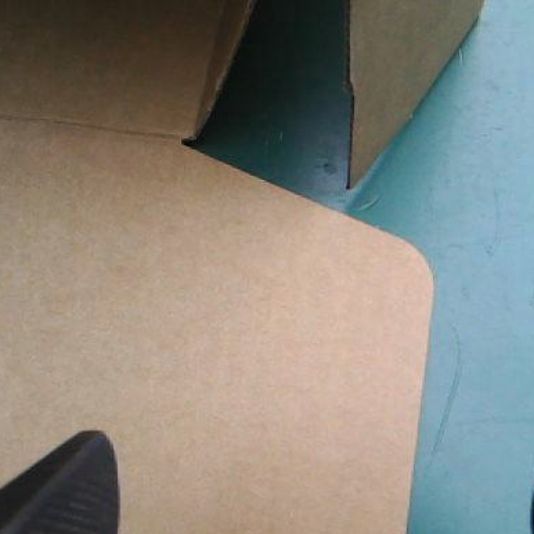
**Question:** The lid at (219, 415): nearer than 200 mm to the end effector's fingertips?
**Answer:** yes

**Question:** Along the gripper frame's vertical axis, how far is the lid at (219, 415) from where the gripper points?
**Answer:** 41 mm down

